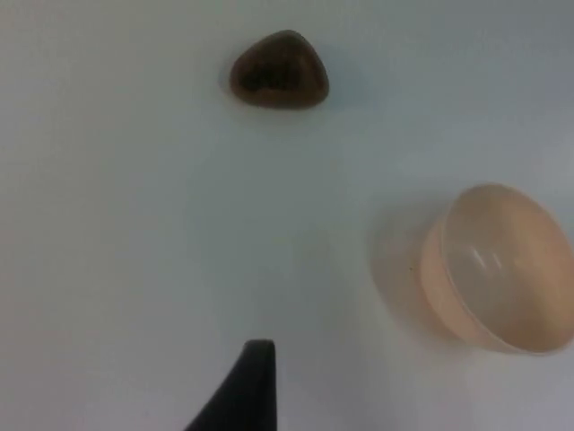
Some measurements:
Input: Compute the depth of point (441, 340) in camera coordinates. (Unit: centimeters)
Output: approx. 47.0 cm
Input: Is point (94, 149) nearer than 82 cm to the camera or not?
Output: yes
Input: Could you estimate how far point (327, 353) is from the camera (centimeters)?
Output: approx. 42.3 cm
